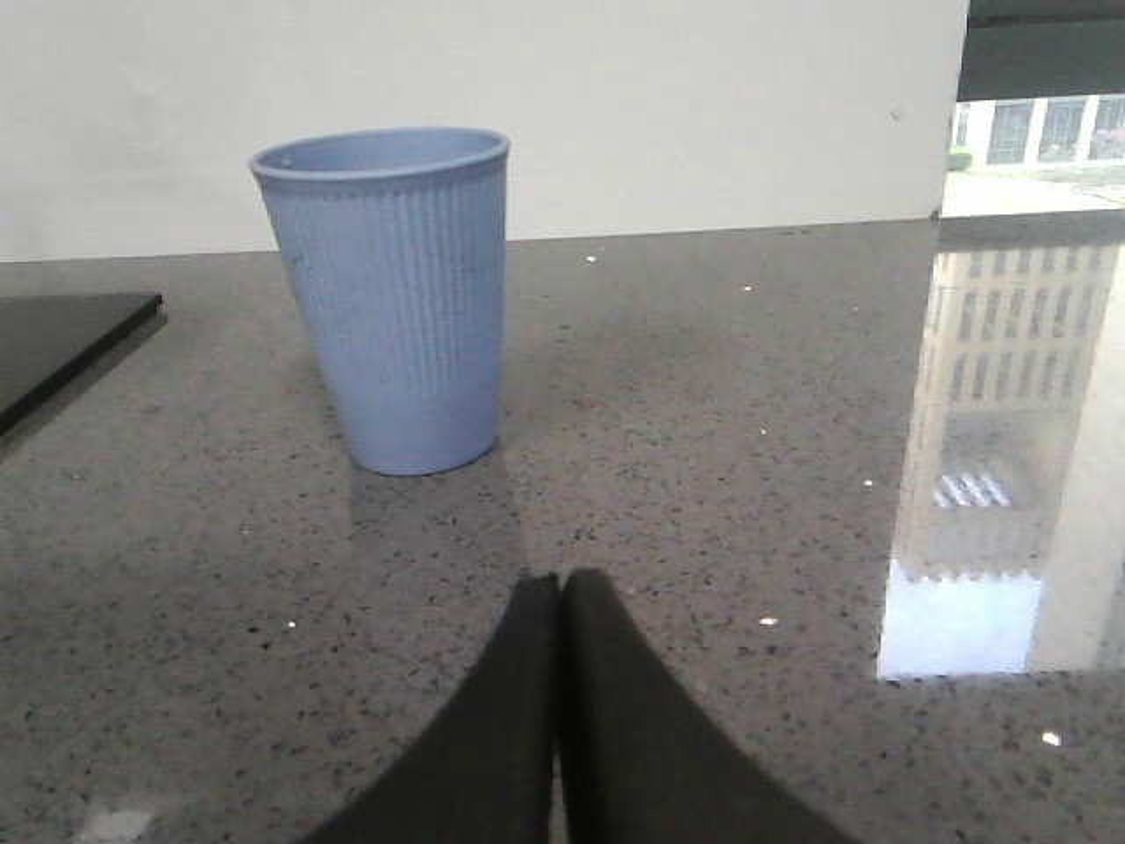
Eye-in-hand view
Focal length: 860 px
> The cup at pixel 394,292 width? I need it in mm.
66
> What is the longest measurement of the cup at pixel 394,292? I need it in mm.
125
